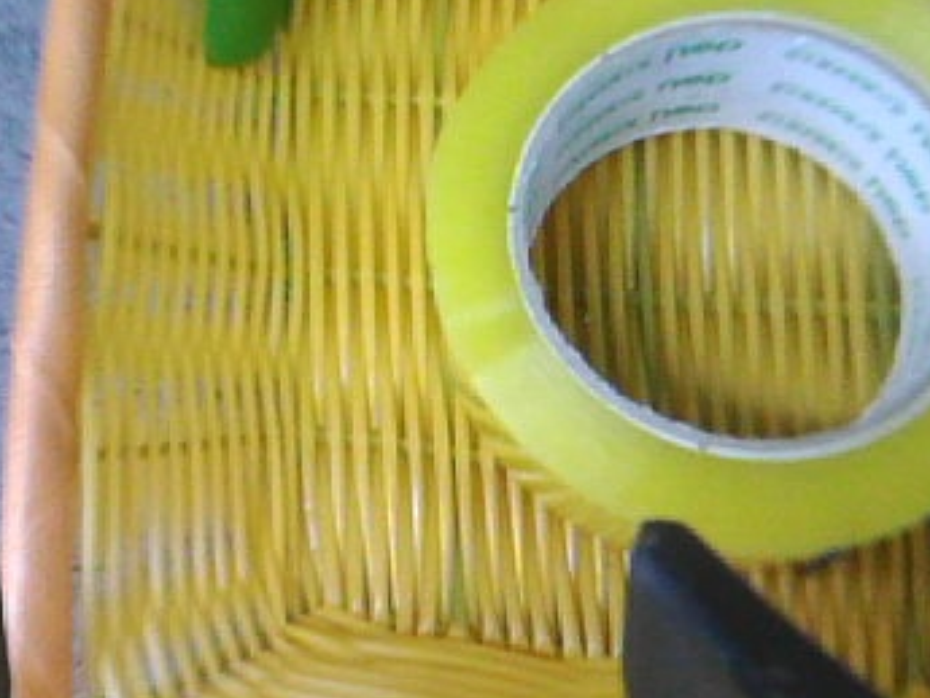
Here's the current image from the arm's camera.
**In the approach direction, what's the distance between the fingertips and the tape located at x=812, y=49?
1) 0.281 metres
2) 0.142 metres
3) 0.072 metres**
2

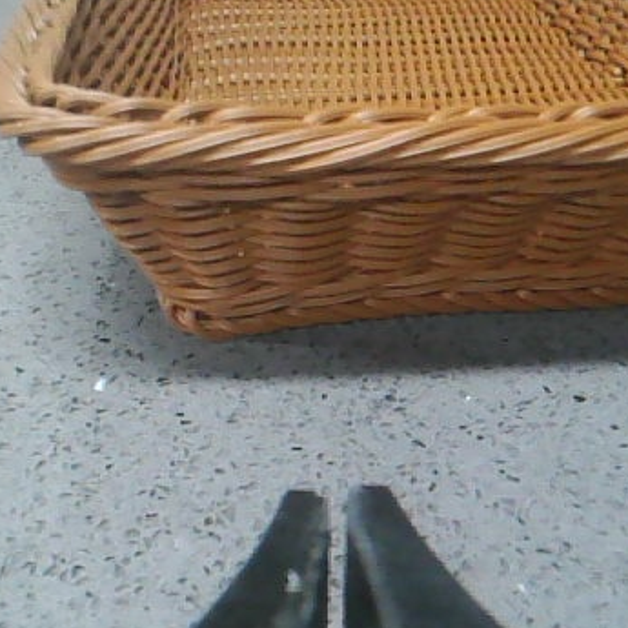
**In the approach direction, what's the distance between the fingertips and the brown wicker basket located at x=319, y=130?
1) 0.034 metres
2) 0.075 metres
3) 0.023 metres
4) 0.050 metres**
2

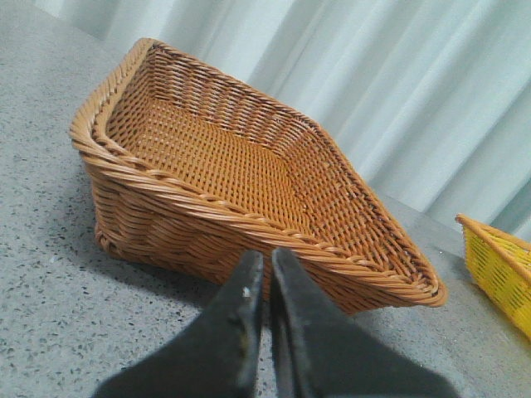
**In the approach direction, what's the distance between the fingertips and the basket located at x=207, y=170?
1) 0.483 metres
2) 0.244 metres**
2

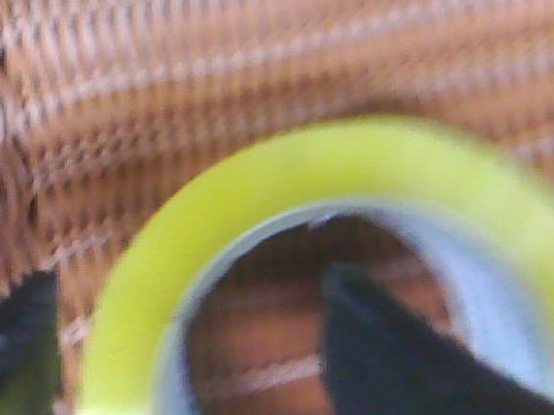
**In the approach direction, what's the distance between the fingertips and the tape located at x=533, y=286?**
0.022 metres

